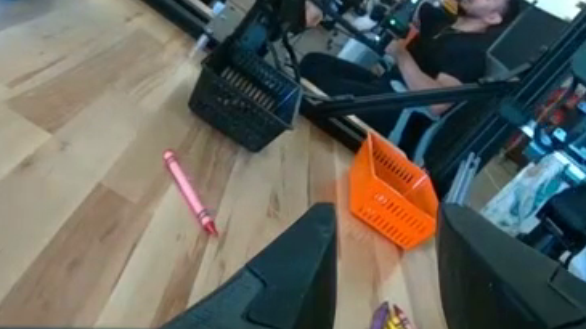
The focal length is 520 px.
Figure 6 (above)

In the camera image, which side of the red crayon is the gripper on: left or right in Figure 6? right
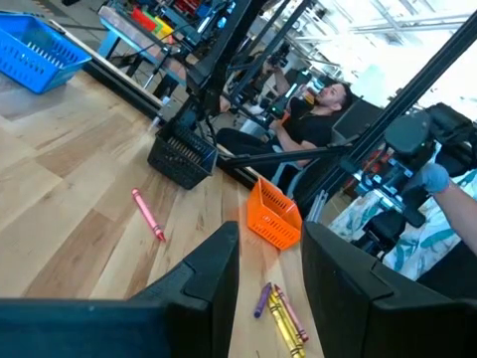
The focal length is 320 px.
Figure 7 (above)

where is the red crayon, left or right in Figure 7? left
